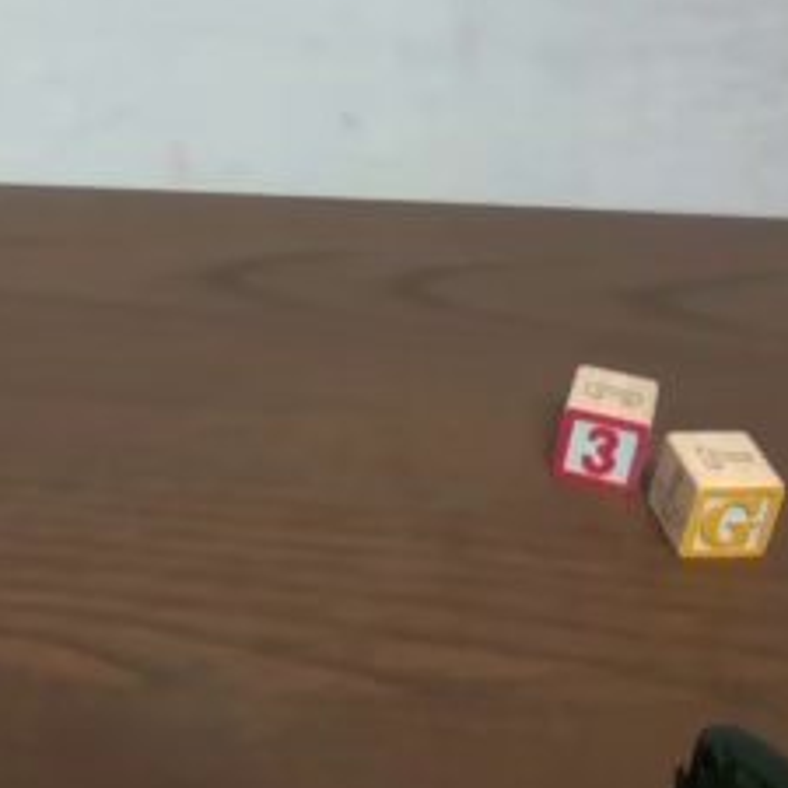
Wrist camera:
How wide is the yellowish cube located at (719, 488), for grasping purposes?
42 millimetres

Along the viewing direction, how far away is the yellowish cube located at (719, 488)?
359 millimetres

